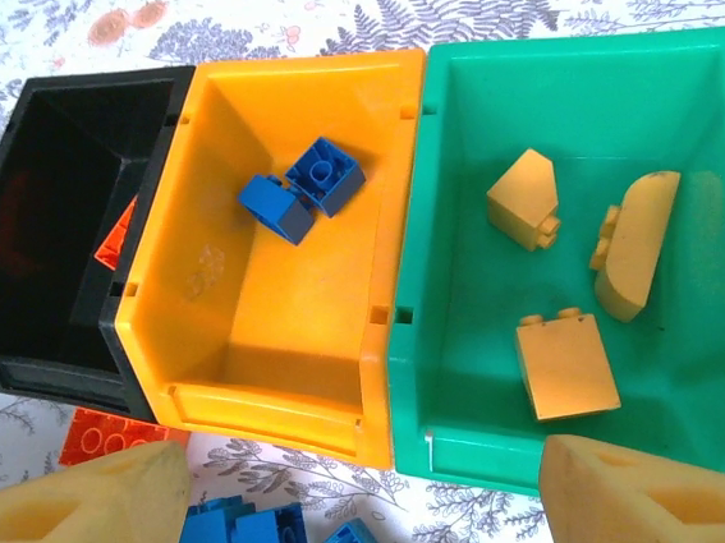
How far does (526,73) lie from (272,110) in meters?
0.13

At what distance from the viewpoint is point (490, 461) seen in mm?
193

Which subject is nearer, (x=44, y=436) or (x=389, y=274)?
(x=389, y=274)

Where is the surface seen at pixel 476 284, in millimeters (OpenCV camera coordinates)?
(58, 6, 255)

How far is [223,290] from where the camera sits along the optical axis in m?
0.27

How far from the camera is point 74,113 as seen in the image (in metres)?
0.30

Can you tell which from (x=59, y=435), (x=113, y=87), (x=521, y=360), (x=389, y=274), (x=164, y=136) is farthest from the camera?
(x=59, y=435)

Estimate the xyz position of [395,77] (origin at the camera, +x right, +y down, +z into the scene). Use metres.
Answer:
(0.015, -0.088, 0.226)

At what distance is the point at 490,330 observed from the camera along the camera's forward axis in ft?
0.81

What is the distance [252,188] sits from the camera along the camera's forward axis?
0.27 m

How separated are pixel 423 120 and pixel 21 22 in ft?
1.50

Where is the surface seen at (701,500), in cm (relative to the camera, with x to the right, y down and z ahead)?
(4.8, 3.3, 7.1)

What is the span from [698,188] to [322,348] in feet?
0.60

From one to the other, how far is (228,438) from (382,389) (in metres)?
0.12

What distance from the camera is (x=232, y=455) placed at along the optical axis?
0.868 ft

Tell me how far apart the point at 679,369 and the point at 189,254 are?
0.736 feet

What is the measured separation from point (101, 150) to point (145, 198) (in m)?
0.13

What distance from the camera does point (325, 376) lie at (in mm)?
261

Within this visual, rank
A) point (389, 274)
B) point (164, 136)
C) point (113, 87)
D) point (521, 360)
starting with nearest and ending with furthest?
point (389, 274)
point (521, 360)
point (164, 136)
point (113, 87)

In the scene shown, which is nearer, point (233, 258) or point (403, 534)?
point (403, 534)

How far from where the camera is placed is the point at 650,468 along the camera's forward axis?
7.5 cm

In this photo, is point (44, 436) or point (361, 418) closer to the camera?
point (361, 418)

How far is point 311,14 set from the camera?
1.168 ft
